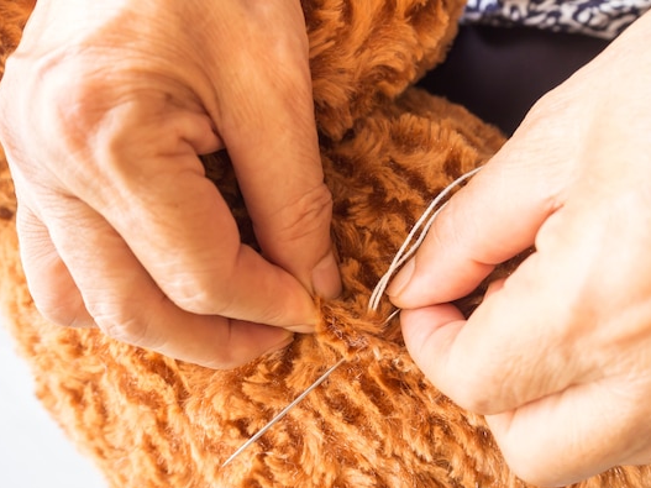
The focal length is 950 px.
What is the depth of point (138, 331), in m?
0.238
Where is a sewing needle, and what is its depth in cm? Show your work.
Position in the image: (283, 412)
Edges: (222, 466), (345, 358)
Span in the image = √((345 − 222)² + (466 − 358)²) = 164 px
Real span ≈ 4.3 cm
Depth = focal length × real span ÷ span in the image = 950 × 4.3 ÷ 164 = 24.9 cm
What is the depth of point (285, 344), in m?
0.260
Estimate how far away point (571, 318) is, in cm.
20.3
